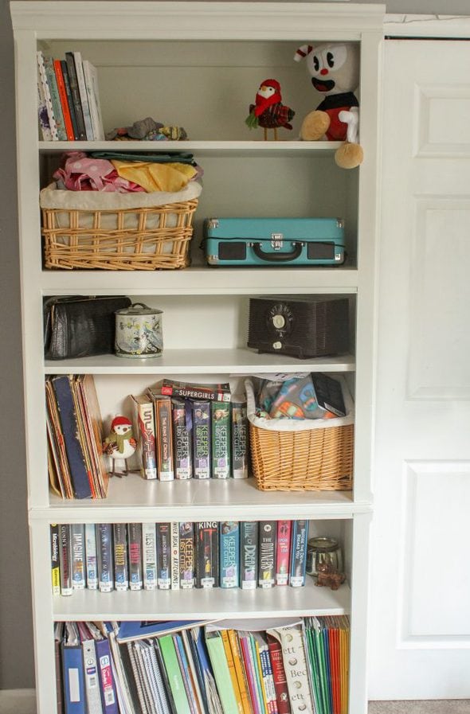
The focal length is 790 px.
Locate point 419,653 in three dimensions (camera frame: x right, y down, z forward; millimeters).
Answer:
(570, 915, 2453)

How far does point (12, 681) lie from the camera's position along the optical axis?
243 cm

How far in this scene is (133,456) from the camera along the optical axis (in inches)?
91.8

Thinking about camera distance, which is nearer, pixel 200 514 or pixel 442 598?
pixel 200 514

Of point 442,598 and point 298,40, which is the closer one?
point 298,40

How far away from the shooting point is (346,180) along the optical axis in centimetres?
225

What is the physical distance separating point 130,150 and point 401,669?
68.6 inches

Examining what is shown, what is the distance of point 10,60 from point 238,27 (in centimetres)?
69

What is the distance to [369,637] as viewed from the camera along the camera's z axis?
7.98 ft

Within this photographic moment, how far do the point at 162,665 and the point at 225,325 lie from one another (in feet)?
3.12

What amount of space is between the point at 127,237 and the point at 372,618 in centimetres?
138

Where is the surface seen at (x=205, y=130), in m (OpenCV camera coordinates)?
(-0.08, -0.63, 2.22)

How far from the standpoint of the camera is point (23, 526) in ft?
7.76

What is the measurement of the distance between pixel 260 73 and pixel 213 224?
1.65ft

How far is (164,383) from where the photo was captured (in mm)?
2250

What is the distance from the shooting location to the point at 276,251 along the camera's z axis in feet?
6.59

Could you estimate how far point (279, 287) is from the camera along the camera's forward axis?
1.98 m

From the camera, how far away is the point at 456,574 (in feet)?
7.95

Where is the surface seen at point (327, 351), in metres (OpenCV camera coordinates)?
(0.24, -0.01, 2.06)

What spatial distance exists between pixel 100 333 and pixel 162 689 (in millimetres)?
970

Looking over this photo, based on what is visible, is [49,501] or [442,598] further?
[442,598]
